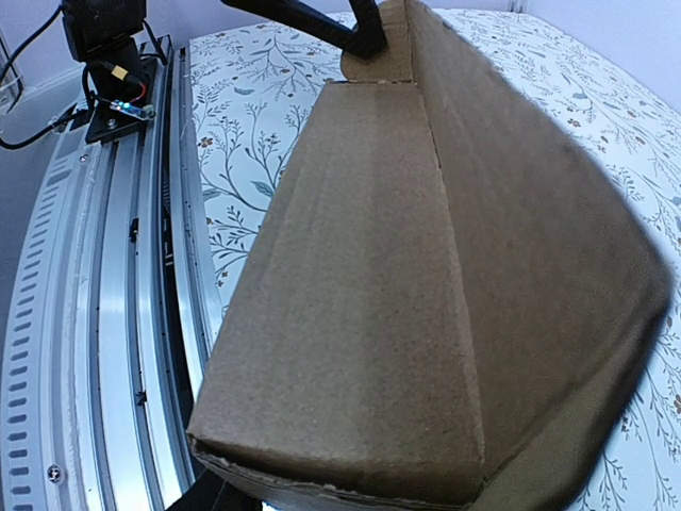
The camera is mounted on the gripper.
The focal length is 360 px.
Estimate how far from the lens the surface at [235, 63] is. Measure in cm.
39.1 cm.
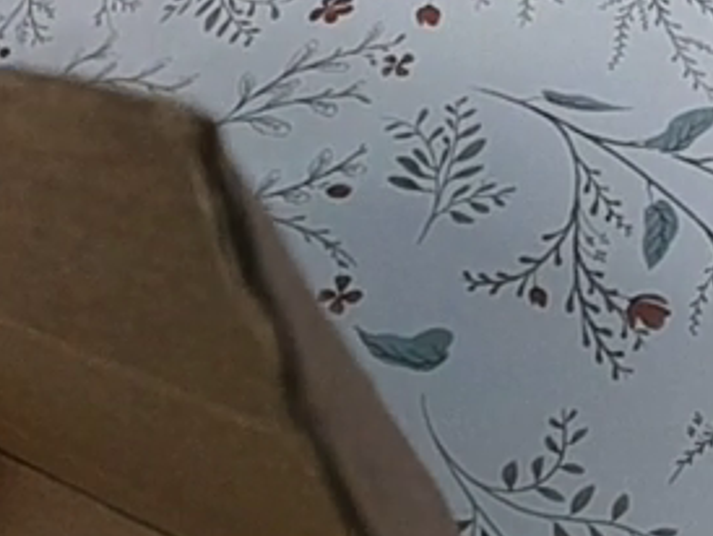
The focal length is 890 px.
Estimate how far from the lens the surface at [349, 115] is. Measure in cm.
29.8 cm.
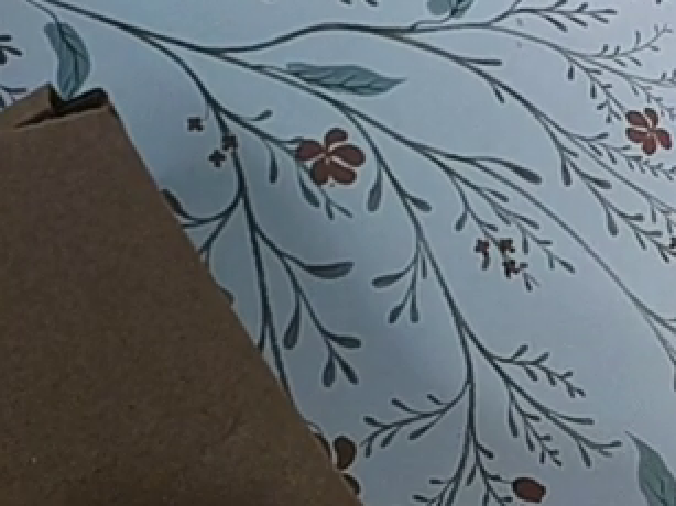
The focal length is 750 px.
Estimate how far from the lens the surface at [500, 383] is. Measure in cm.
17.3 cm.
